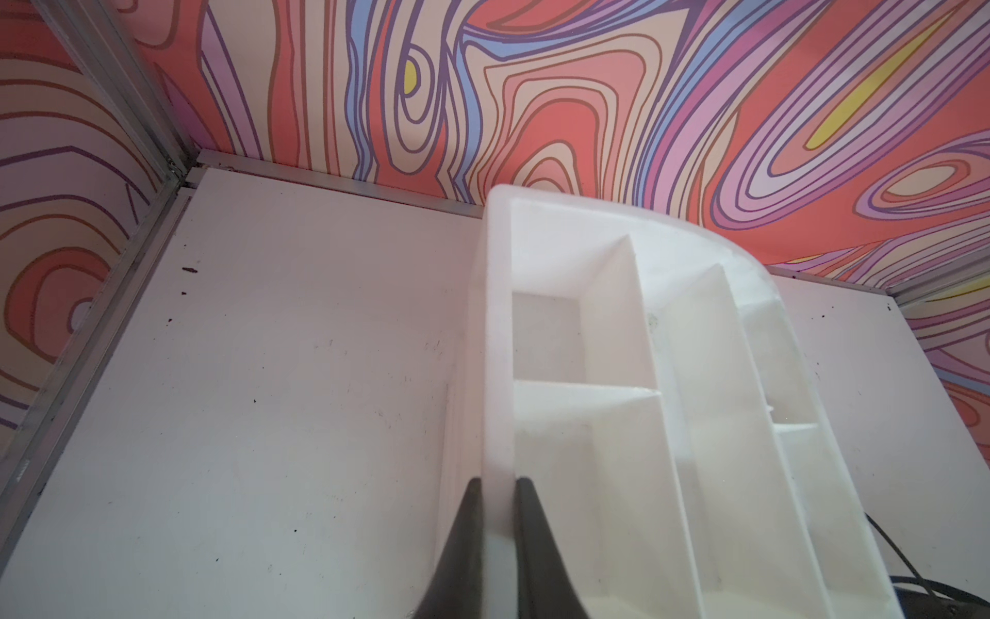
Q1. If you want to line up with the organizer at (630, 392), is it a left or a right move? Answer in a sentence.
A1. In the photo, the organizer is found to the right of the gripper.

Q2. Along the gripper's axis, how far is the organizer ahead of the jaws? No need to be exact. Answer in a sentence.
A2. Depth-wise, along the approach, the organizer lies in front of the fingers by 35 mm.

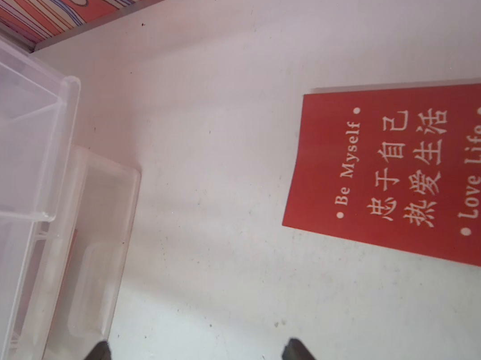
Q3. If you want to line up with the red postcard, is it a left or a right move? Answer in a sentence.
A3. In the photo, the red postcard is found to the right of the gripper.

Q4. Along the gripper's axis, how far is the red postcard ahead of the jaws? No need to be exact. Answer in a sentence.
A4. Depth-wise, along the approach, the red postcard lies in front of the fingers by 92 mm.

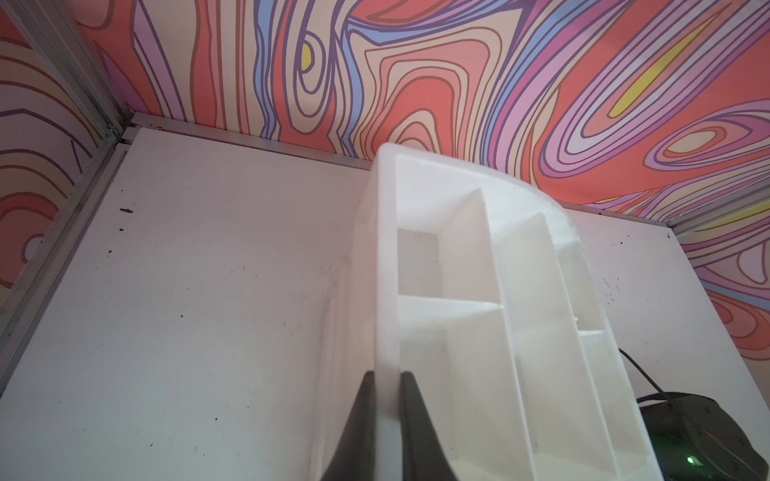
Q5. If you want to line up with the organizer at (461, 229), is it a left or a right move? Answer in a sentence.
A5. In the photo, the organizer is found to the right of the gripper.

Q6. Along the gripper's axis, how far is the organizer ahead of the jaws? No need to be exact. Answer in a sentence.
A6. Depth-wise, along the approach, the organizer lies in front of the fingers by 85 mm.

